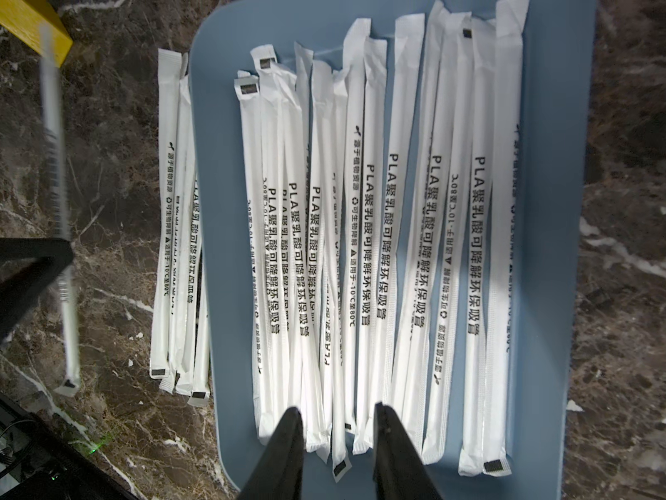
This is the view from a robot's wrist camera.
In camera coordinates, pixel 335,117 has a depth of 0.170 metres.
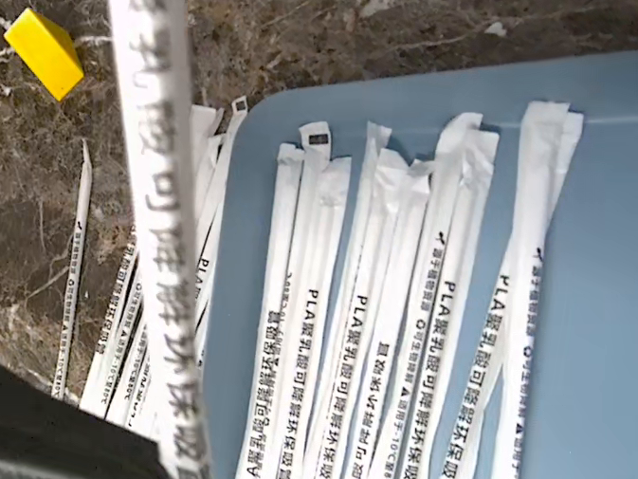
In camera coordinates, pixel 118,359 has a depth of 0.376 metres.
